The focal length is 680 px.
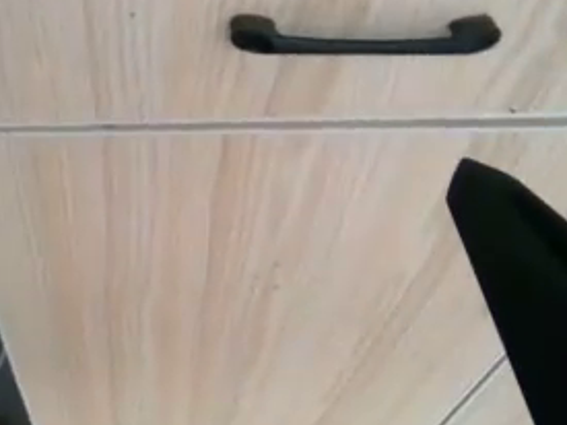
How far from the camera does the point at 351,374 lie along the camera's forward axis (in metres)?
0.79

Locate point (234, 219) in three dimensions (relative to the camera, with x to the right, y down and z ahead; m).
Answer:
(-0.036, 0.005, 0.481)

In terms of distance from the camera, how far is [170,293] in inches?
22.13

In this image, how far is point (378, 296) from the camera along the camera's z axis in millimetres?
632

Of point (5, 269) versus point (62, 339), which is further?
point (62, 339)

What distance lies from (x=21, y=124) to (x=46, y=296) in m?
0.21

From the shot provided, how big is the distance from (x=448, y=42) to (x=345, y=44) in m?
0.05

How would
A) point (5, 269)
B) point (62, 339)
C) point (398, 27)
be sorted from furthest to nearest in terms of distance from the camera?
point (62, 339), point (5, 269), point (398, 27)

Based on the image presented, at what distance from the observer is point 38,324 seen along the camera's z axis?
574 mm

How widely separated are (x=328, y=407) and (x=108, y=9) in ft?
2.16

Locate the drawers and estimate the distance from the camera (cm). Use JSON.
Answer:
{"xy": [316, 38], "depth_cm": 33.9}

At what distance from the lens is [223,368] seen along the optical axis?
71.4cm

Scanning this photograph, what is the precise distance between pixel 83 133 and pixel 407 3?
0.596ft

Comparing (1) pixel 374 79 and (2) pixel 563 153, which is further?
(2) pixel 563 153

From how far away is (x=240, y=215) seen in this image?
48.0 cm

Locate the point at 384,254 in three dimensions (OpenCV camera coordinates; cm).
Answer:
(7.7, 3.4, 56.8)

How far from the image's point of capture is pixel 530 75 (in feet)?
1.35

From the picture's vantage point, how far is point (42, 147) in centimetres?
37.7
